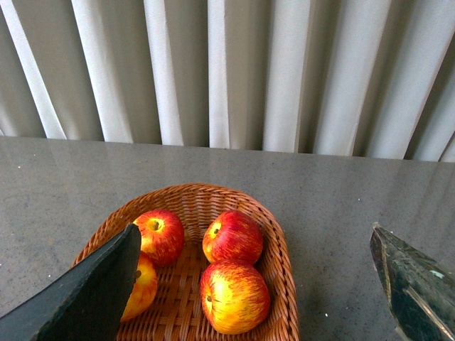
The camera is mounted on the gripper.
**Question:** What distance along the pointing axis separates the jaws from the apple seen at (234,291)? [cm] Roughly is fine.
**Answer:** 10

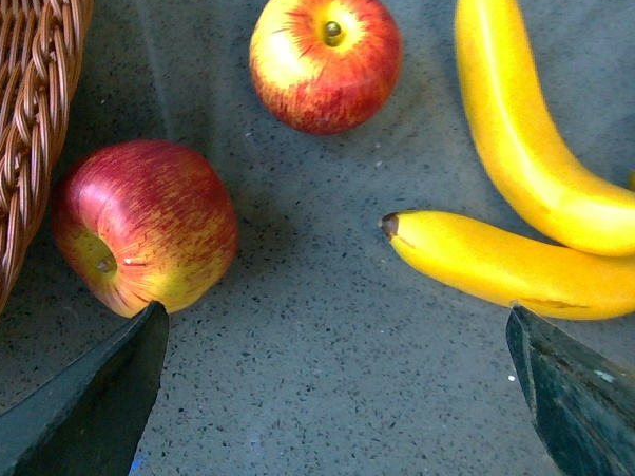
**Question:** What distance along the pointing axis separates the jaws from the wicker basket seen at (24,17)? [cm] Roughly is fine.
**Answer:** 17

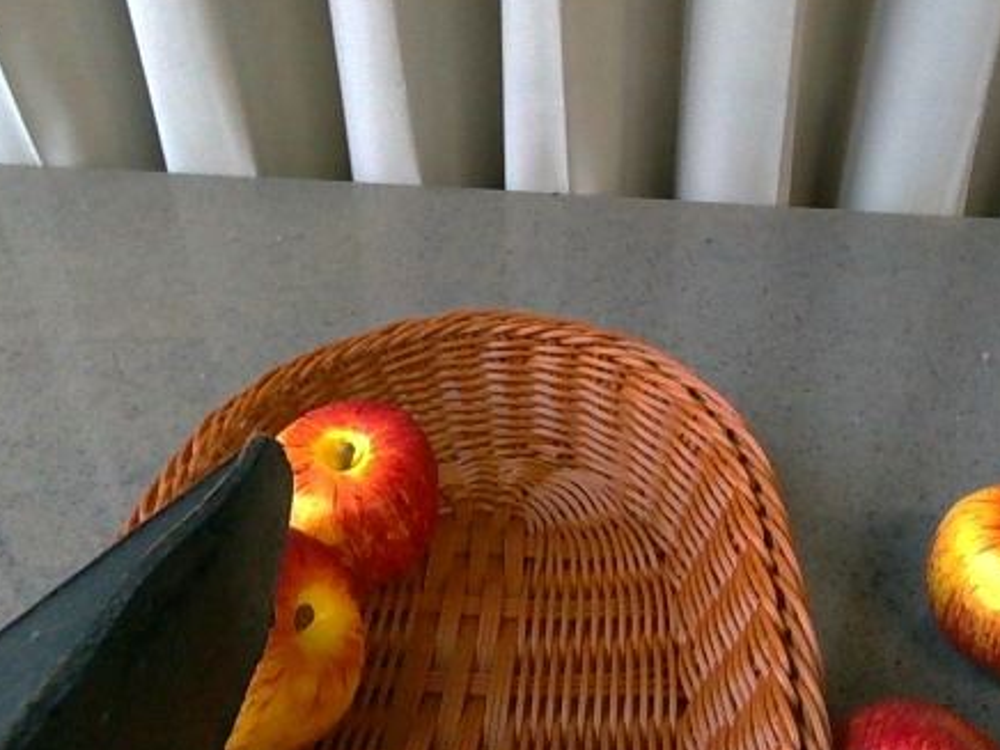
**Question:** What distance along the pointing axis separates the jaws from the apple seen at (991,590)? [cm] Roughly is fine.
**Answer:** 15

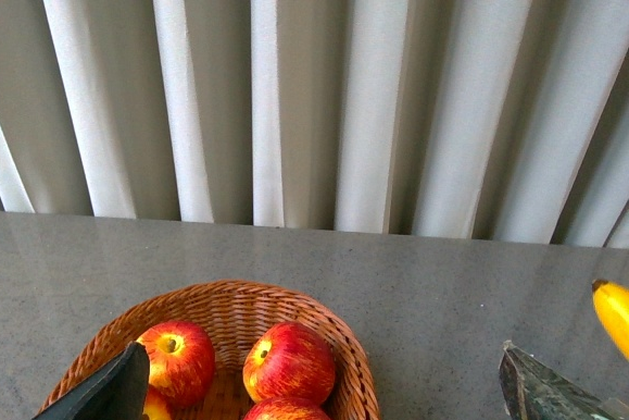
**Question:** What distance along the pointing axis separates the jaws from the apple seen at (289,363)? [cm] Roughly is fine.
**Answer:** 17

